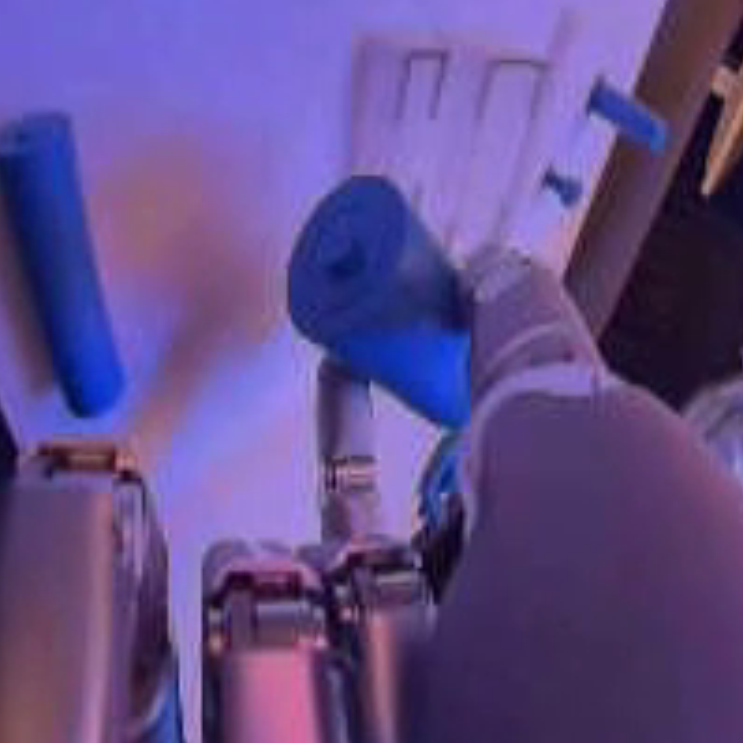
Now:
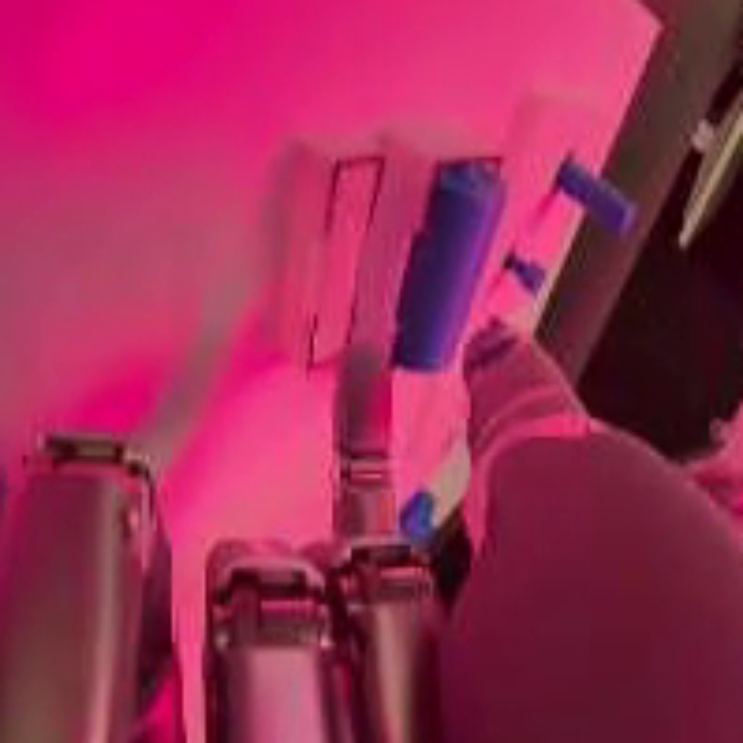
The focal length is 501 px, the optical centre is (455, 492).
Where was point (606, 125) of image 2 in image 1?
[635, 49]
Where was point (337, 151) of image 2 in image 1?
[406, 43]
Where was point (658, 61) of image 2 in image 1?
out of view
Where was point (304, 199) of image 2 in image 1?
[376, 88]
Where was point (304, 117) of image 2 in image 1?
[376, 15]
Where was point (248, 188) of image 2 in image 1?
[328, 74]
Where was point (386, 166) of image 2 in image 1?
[448, 61]
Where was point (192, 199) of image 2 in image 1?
[282, 78]
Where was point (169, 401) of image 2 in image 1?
[252, 273]
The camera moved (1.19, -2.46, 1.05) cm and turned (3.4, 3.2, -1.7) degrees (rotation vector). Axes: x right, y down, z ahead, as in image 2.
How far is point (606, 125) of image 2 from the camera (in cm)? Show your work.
In image 1: (635, 49)
Lens distortion: too large to triangulate
Estimated depth ≈ 27.0 cm
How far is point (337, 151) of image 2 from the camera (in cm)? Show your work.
In image 1: (406, 43)
Lens distortion: too large to triangulate
Estimated depth ≈ 10.9 cm
